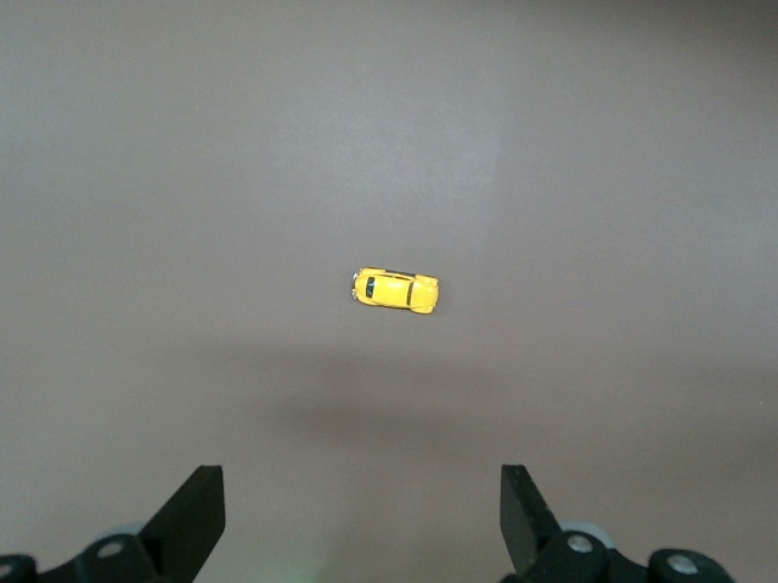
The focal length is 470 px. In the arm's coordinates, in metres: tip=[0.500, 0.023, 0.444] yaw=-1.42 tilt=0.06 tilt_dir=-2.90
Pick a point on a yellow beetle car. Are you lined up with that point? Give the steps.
Yellow beetle car: at (395, 292)
Going straight down, the gripper lands at: (382, 295)
Error right in the picture ≈ 0.017 m
Error up in the picture ≈ 0.004 m
Picture right, in the arm's axes = (cos(yaw), sin(yaw)) = (cos(-1.42), sin(-1.42)) = (0.150, -0.989)
Picture up, in the arm's axes = (-sin(yaw), cos(yaw)) = (0.989, 0.150)
Move = error right · picture right + error up · picture up = 0.017 · (0.150, -0.989) + 0.004 · (0.989, 0.150) = (0.007, -0.016) m
Target = tip + move = (0.500, 0.023) + (0.007, -0.016) = (0.507, 0.007) m
Length of the move = √(0.007² + (-0.016)²) = 0.017 m
Lined up (within 0.02 m)? 0.017 < 0.02, so yes
